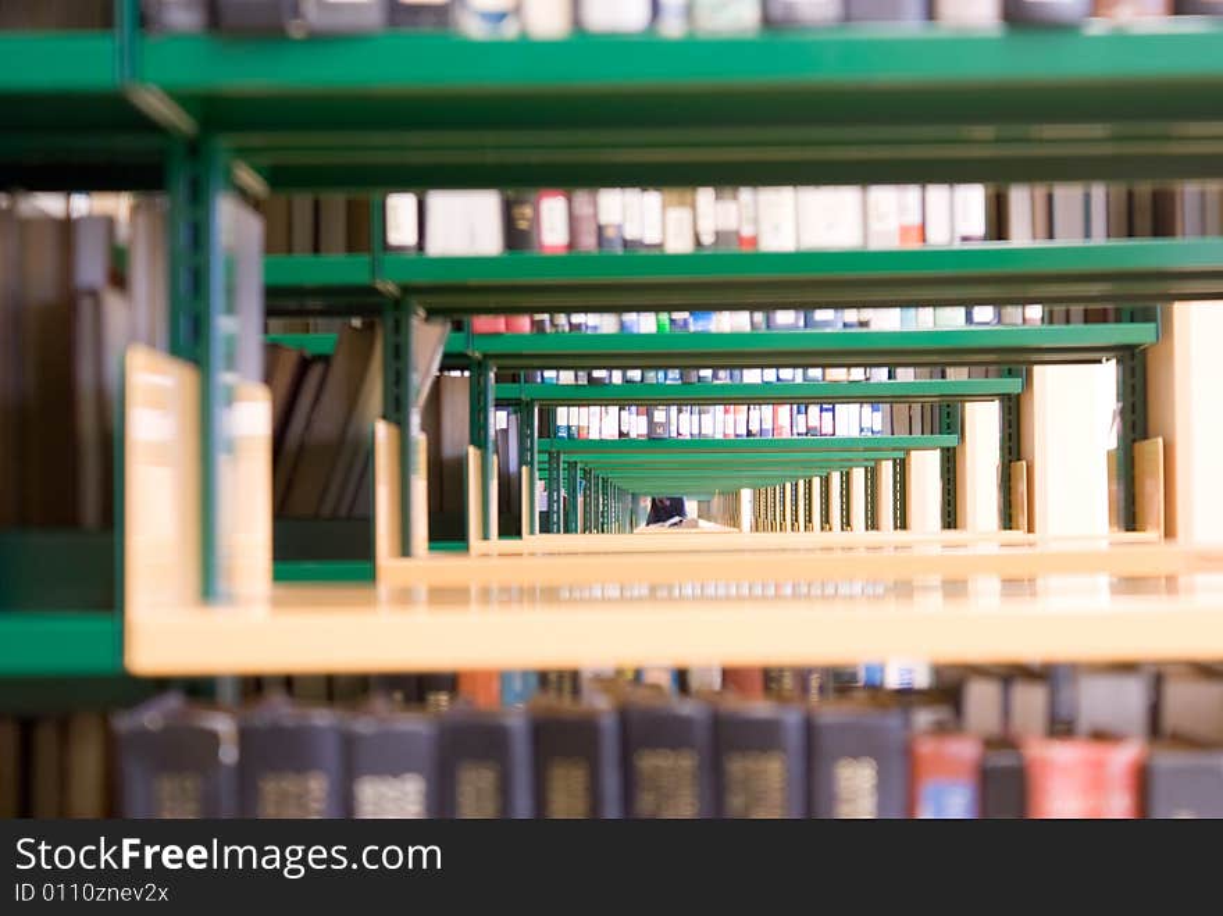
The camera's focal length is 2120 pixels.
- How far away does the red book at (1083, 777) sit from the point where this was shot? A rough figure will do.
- 122 centimetres
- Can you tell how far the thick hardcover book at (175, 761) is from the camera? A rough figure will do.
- 121 centimetres
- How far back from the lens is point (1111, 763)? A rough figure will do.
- 122 centimetres
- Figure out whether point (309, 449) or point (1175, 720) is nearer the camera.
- Point (1175, 720)
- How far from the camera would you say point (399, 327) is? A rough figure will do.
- 174 centimetres
